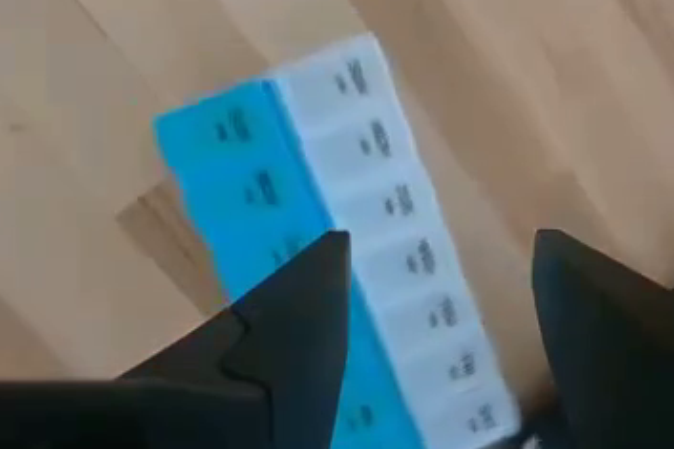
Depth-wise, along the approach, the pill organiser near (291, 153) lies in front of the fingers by 12.7 centimetres.
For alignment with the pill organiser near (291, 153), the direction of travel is left.
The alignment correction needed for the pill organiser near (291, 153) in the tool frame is 4.6 centimetres left and 3.1 centimetres down.
